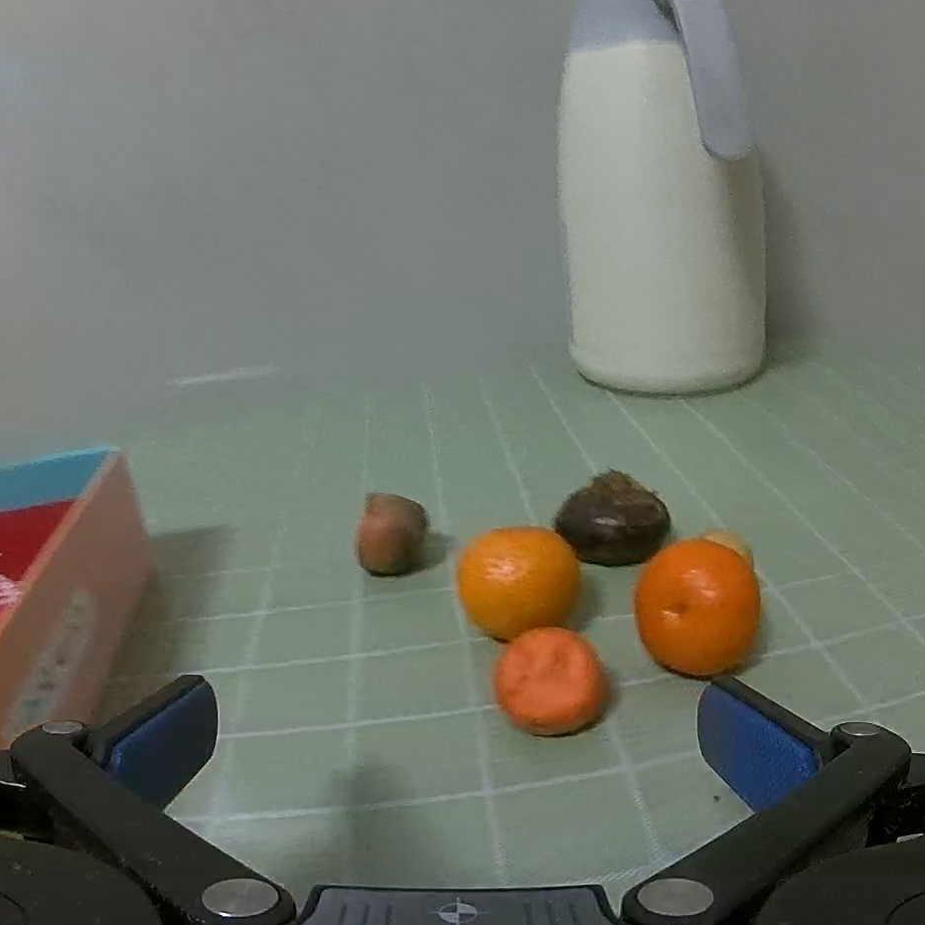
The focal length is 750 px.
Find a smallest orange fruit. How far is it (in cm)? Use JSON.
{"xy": [549, 678], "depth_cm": 19.4}
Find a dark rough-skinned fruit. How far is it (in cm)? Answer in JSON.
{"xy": [612, 516], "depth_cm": 26.5}
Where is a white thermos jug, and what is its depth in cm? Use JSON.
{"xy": [664, 217], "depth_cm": 37.5}
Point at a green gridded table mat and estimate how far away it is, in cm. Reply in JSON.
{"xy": [907, 512], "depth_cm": 27.8}
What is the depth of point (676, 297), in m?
0.396
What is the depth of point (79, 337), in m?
0.515
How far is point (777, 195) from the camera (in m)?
0.494
